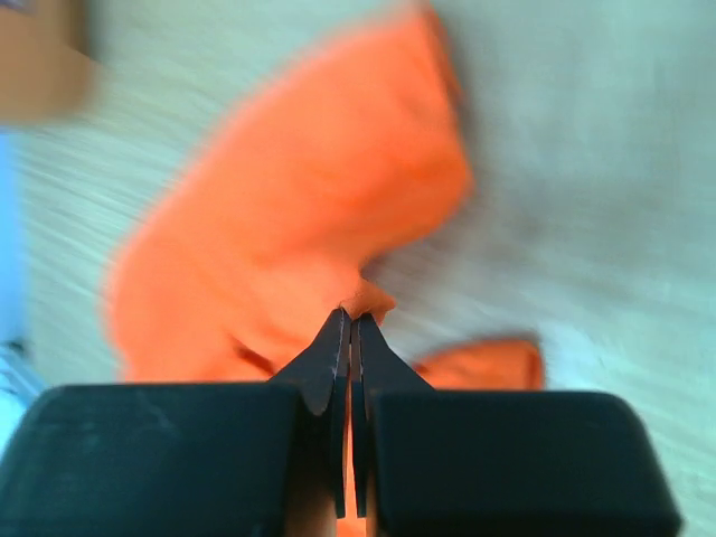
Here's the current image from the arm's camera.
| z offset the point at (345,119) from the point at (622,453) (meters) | 0.223 |
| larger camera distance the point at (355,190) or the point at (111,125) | point at (111,125) |
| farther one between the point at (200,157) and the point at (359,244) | point at (200,157) |
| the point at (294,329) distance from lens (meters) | 0.303 |
